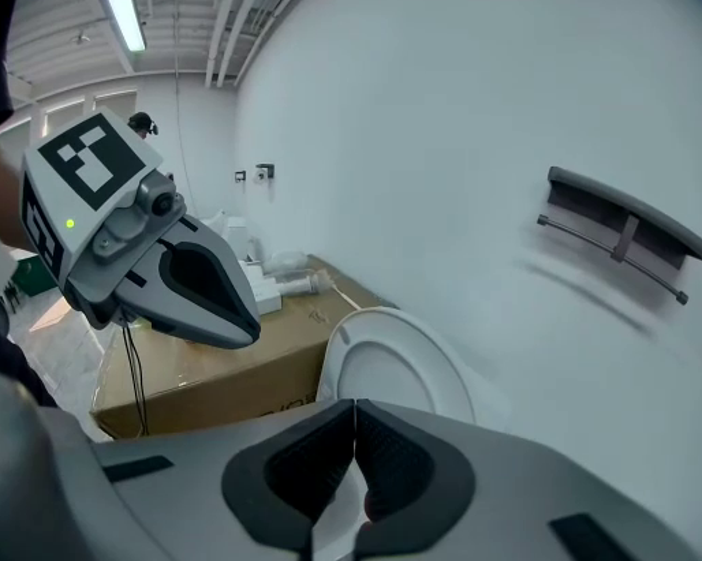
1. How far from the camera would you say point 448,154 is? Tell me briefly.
43.6 cm from the camera.
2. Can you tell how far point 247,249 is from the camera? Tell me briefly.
Maybe 188.8 cm.
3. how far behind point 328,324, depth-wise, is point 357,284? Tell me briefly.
22.2 cm.
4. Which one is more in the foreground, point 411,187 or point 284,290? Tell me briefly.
Point 411,187 is closer.
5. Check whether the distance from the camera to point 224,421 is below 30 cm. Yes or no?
no
